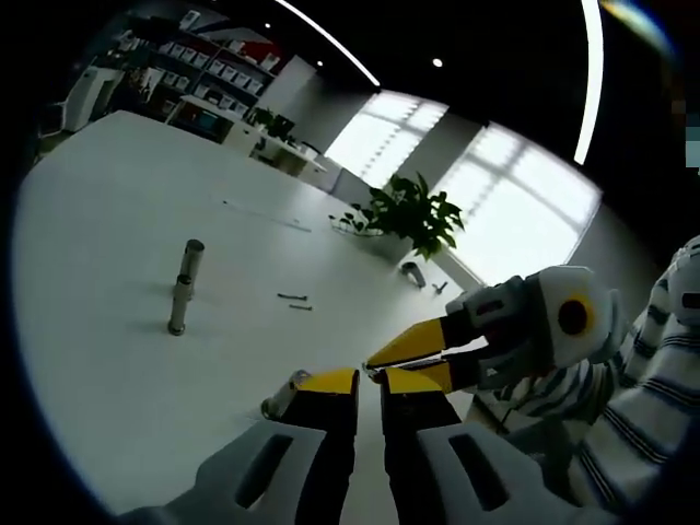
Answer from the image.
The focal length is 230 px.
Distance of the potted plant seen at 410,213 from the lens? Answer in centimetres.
Roughly 87.1 cm
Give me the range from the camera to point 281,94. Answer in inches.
Roughly 151.6 in
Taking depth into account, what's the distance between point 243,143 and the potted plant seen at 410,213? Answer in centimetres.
Roughly 246.4 cm
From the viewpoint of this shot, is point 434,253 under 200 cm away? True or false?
True
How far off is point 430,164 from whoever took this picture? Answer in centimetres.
Roughly 270.0 cm
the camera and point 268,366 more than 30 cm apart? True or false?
False
